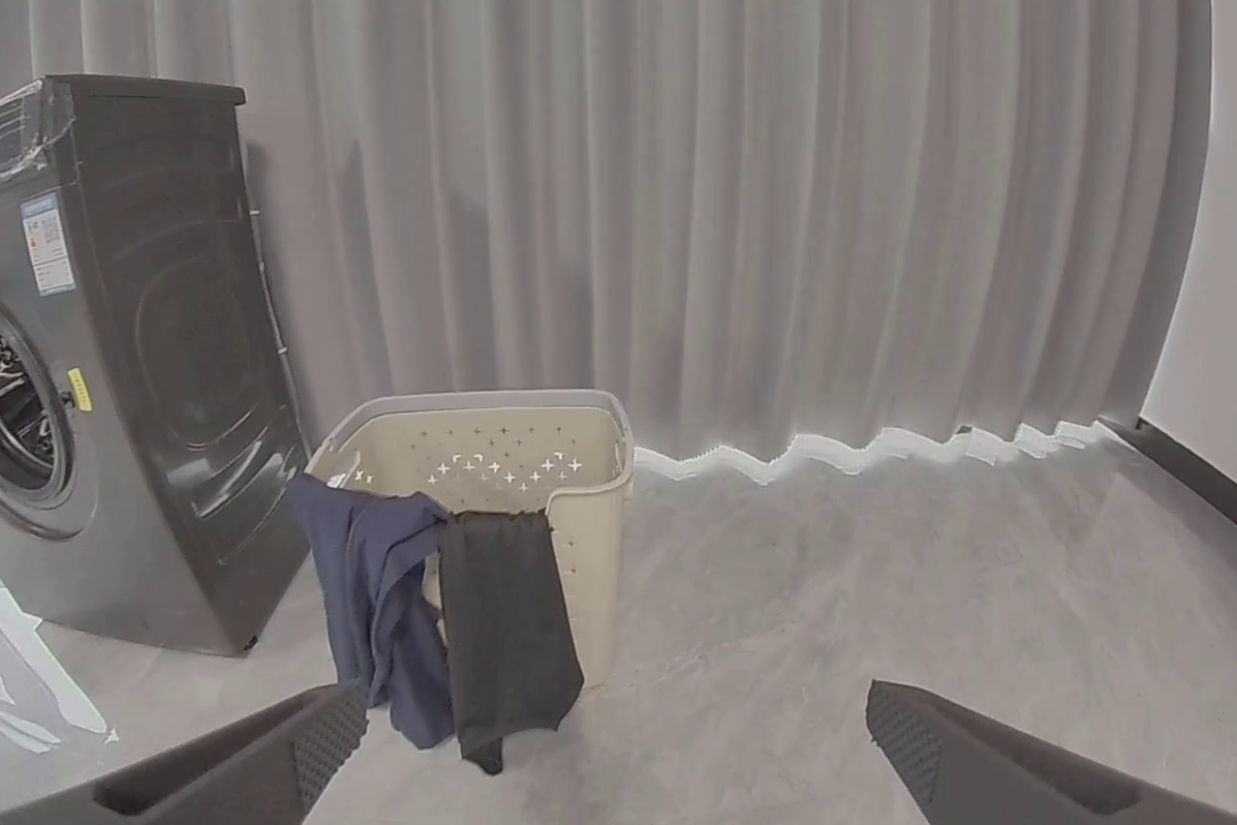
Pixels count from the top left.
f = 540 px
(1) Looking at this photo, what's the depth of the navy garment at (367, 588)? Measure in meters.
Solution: approximately 0.526 meters
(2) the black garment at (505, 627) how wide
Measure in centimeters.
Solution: approximately 14.1 centimeters
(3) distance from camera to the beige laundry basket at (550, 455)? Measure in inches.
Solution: approximately 31.0 inches
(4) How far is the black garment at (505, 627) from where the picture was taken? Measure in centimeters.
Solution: approximately 54.9 centimeters
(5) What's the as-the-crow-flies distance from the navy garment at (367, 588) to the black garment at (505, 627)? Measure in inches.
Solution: approximately 6.0 inches
